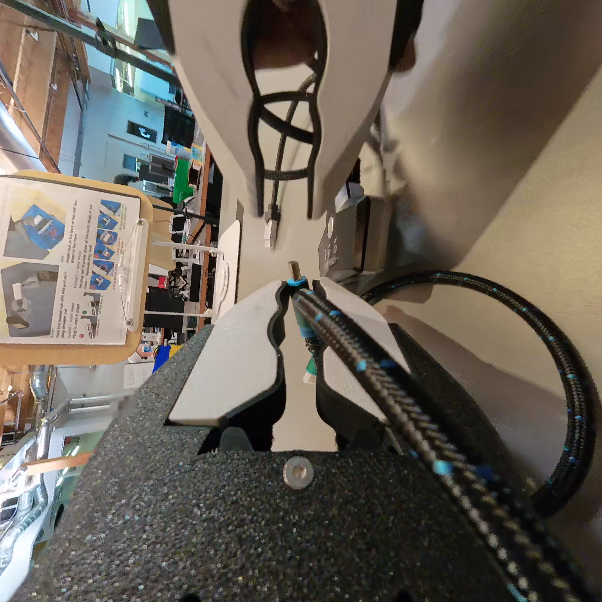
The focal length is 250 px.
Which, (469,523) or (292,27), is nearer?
(469,523)

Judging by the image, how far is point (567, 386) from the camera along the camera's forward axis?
0.301 feet

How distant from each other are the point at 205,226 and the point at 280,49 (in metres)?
1.726

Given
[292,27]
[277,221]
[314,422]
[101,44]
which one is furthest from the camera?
[101,44]

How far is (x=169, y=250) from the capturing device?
1.776 meters

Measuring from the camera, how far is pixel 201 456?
0.053 metres

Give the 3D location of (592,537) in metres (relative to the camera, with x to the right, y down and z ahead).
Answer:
(0.101, 0.082, 0.088)

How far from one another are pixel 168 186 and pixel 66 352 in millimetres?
3972

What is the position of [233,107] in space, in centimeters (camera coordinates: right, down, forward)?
(-2.3, -6.6, 8.7)

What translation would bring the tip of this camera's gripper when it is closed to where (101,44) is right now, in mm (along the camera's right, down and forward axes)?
(-440, -558, 414)

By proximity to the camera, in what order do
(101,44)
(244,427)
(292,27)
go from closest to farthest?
(244,427) → (292,27) → (101,44)

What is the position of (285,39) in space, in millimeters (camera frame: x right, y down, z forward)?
(-7, -118, 114)

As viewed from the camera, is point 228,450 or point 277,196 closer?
point 228,450

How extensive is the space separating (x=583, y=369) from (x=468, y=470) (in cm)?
8.0

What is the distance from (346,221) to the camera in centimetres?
15.0

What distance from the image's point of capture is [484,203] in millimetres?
126

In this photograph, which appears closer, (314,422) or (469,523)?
(469,523)

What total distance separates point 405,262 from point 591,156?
85mm

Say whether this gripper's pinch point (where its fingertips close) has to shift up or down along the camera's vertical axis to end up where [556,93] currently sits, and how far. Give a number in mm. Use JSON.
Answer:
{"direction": "up", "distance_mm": 78}

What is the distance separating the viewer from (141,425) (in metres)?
0.062

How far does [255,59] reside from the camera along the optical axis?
0.119m

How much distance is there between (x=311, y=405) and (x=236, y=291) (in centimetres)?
28.4

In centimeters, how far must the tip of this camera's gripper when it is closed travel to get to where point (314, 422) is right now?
14.6

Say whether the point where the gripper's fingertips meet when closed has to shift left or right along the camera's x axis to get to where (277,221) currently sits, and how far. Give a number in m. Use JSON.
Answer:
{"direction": "left", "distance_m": 0.030}

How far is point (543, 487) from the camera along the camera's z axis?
0.093 metres

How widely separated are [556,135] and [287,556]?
0.167m

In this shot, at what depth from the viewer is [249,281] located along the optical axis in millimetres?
407
